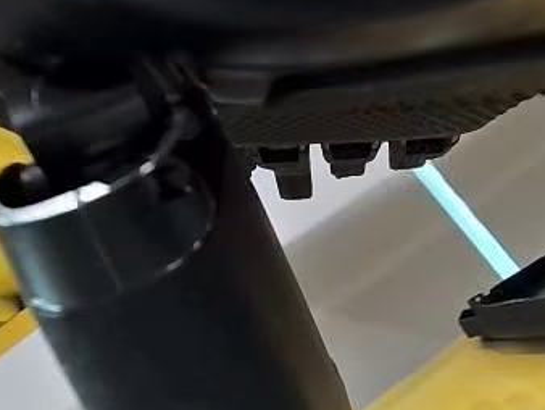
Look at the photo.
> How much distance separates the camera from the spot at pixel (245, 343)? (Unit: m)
0.06 metres
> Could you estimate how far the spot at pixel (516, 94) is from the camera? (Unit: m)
0.07 metres
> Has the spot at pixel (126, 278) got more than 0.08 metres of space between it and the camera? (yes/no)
no
